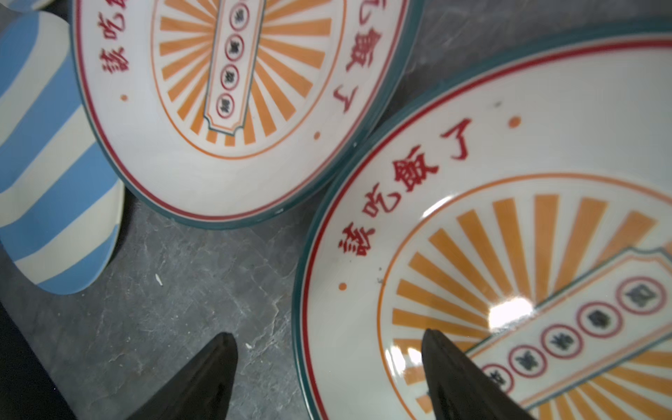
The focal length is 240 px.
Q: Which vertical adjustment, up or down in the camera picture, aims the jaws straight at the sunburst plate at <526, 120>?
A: Move up in the image.
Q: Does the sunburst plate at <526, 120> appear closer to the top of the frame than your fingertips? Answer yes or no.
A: Yes.
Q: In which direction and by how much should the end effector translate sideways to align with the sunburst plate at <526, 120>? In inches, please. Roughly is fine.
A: Close to 3 inches right.
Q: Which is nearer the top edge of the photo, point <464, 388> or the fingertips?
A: The fingertips are closer to the top edge than point <464, 388>.
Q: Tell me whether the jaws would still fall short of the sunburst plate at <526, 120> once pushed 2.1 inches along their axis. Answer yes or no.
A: No
